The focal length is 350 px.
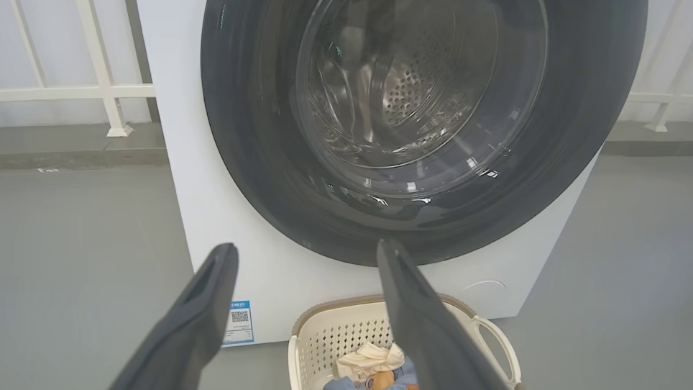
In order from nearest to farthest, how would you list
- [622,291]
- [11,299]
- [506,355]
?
[506,355], [11,299], [622,291]

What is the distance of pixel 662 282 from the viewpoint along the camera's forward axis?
33.72 inches

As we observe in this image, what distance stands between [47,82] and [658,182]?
2.061 metres

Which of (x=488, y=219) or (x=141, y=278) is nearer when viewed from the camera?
(x=488, y=219)

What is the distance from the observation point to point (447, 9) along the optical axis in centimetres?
41.0

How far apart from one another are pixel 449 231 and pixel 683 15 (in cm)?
155.1

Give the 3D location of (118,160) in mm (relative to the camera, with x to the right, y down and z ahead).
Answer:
(-733, -112, 1095)

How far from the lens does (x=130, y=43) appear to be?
1.010 m

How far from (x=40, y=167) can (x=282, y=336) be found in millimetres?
1017

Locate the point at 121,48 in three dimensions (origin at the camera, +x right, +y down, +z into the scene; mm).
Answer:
(-681, -443, 1016)

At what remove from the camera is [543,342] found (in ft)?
2.243

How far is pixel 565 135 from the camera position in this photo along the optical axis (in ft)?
1.475

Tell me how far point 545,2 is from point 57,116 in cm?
136.7

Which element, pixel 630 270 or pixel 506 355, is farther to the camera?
pixel 630 270

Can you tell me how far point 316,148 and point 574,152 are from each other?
0.315m

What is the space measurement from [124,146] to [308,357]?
92.1 cm

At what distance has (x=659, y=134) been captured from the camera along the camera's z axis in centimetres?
154.7

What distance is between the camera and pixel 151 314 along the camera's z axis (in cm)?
64.9

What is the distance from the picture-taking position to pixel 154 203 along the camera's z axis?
3.151 ft

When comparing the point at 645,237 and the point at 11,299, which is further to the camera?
the point at 645,237

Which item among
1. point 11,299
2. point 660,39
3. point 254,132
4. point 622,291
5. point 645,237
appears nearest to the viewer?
point 254,132

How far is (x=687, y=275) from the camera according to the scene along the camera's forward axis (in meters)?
0.884

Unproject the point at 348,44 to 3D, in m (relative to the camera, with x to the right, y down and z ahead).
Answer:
(0.002, -0.174, 0.415)
